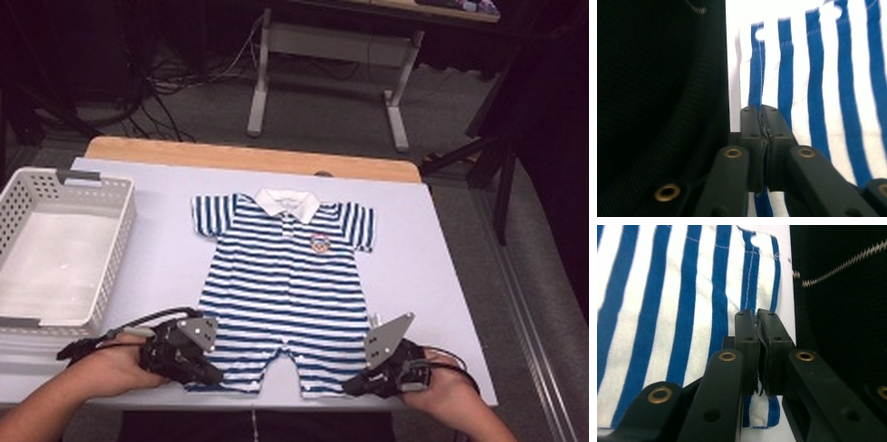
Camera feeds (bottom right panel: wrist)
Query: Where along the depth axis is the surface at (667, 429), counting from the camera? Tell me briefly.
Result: It's 5.2 cm away.
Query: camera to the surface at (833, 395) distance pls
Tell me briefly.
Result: About 5.9 cm.
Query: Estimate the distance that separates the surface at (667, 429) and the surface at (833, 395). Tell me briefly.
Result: Approximately 4.8 cm.
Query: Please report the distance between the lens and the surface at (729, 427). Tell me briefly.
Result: Around 4.9 cm.
